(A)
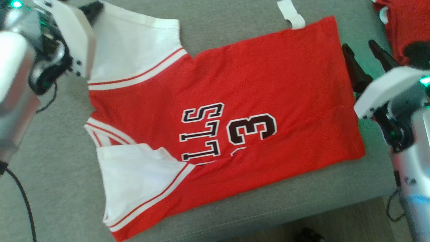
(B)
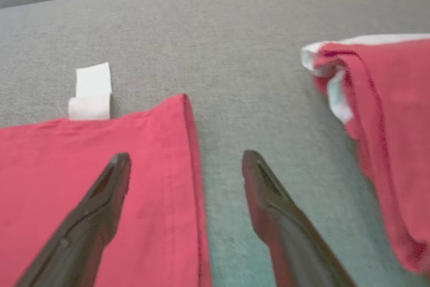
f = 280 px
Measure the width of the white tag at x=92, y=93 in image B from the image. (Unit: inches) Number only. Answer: 1.0
